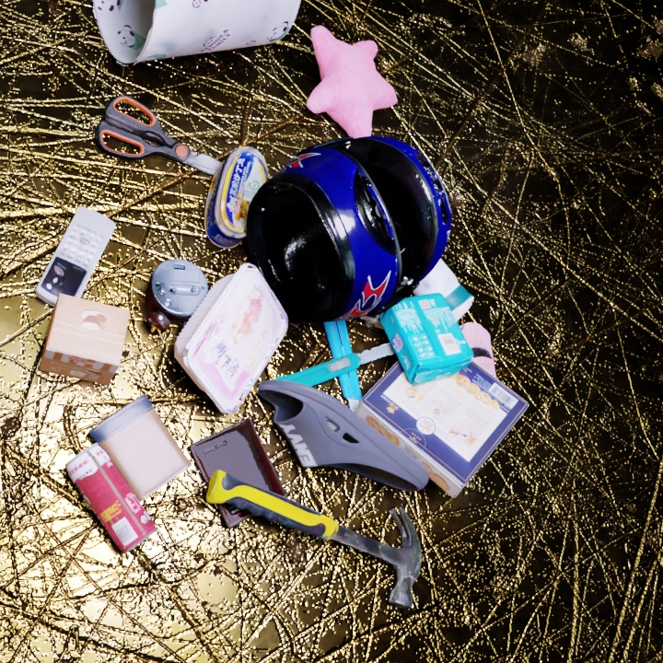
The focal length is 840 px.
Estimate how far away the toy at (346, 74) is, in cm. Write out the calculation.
Opposite edges: (357, 41), (357, 137)
Actual size ≈ 15.4 cm
Apparent size = 137 - 41 = 96 px
Depth = focal length · actual size / apparent size = 840 · 15.4 / 96 = 134.8 cm
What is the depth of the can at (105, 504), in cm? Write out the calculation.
Opposite edges: (80, 453), (141, 542)
Actual size ≈ 13.5 cm
Apparent size = √((141 - 80)² + (542 - 453)²) = 108 px
Depth = focal length · actual size / apparent size = 840 · 13.5 / 108 = 105.0 cm
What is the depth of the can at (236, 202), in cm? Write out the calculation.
Opposite edges: (252, 147), (215, 245)
Actual size ≈ 15.2 cm
Apparent size = √((252 - 215)² + (245 - 147)²) = 105 px
Depth = focal length · actual size / apparent size = 840 · 15.2 / 105 = 121.6 cm
